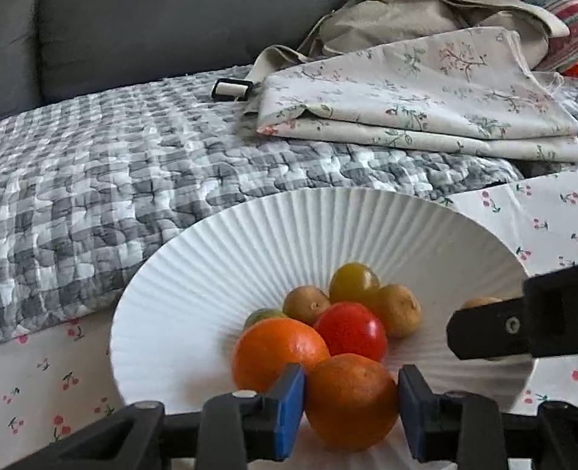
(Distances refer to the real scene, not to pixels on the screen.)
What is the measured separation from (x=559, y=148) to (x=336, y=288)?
0.879ft

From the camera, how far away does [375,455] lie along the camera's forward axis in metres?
0.144

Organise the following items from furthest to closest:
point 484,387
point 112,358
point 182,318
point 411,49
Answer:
point 411,49 > point 182,318 > point 112,358 > point 484,387

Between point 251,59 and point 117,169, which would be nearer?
point 117,169

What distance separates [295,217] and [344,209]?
0.033 m

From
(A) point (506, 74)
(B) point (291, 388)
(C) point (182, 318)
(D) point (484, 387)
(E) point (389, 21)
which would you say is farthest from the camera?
(E) point (389, 21)

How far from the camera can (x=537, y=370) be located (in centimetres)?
20.4

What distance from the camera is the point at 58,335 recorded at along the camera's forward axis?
10.39 inches

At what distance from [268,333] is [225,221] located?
12.5 centimetres

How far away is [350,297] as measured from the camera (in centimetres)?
23.3

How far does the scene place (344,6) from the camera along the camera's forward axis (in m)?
0.689

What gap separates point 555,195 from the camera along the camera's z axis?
1.031 feet

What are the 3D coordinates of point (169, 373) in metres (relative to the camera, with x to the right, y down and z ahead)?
(-0.058, 0.064, 0.199)

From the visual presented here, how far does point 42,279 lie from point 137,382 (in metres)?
0.138

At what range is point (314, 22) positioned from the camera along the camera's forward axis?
712mm

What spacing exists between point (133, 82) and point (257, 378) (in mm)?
656

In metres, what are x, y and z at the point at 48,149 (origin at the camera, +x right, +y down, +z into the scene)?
(-0.253, -0.091, 0.416)

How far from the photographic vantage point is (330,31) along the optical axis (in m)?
0.629

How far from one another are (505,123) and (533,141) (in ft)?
0.103

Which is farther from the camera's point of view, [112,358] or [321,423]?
[112,358]

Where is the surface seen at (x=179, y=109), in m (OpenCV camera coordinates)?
(-0.130, -0.146, 0.501)

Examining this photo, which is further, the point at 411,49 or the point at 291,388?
the point at 411,49

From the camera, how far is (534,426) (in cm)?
8.4
